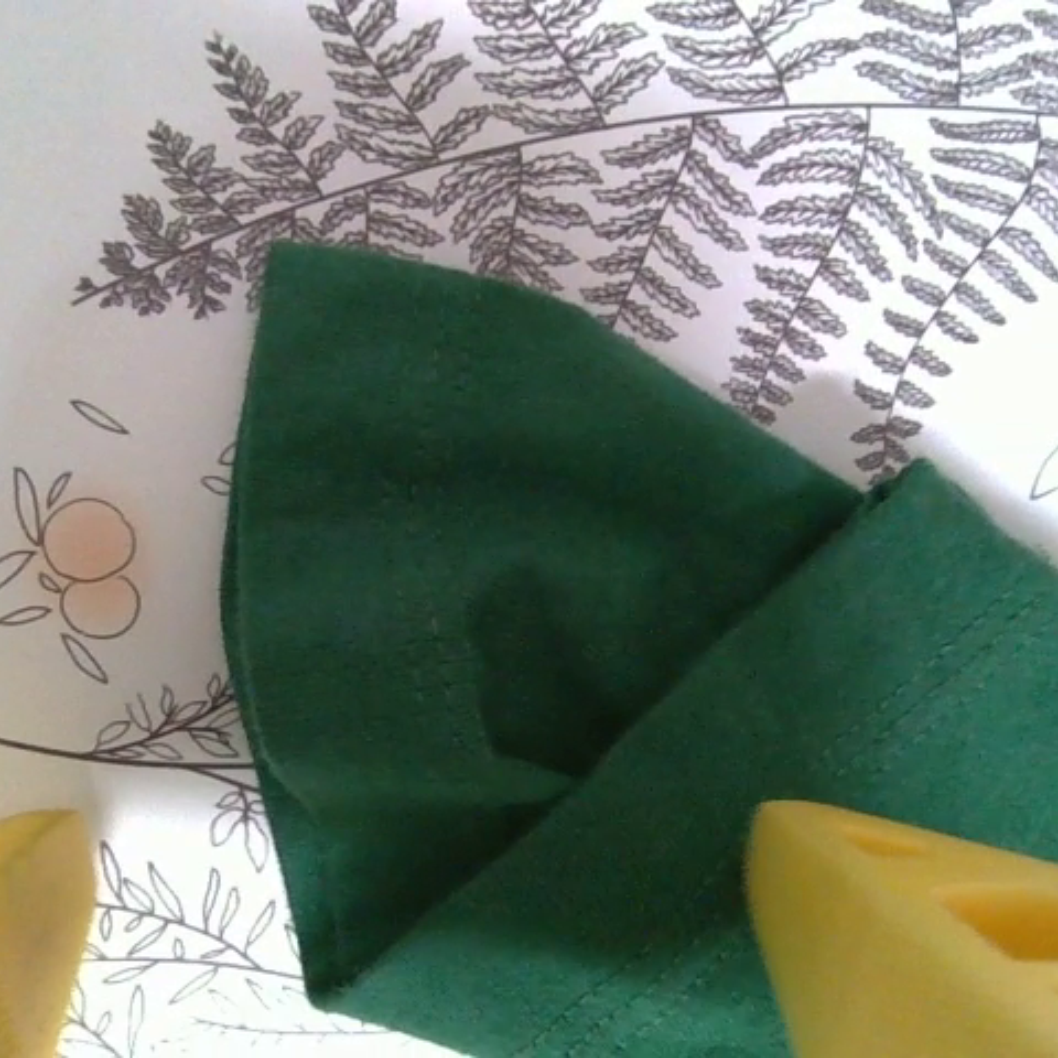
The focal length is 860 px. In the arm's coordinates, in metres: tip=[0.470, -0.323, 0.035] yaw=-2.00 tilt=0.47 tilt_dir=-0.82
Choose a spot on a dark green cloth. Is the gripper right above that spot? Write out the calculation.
Dark green cloth: pixel (556, 618)
Spot straight below the gripper: (413, 829)
Error right in the image ~ 0.019 m
Error up in the image ~ 0.024 m
Image right, in the arm's axes = (cos(yaw), sin(yaw)) = (cos(-2.00), sin(-2.00)) = (-0.416, -0.909)
Image up, in the arm's axes = (-sin(yaw), cos(yaw)) = (0.909, -0.416)
Move = error right * image right + error up * image up = 0.019 * (-0.416, -0.909) + 0.024 * (0.909, -0.416) = (0.014, -0.027) m
New position = tip + move = (0.470, -0.323) + (0.014, -0.027) = (0.484, -0.350) m
Distance to move = sqrt(0.014**2 + (-0.027)**2) = 0.030 m
Lined up (within 0.02 m)? 0.030 >= 0.02, so no
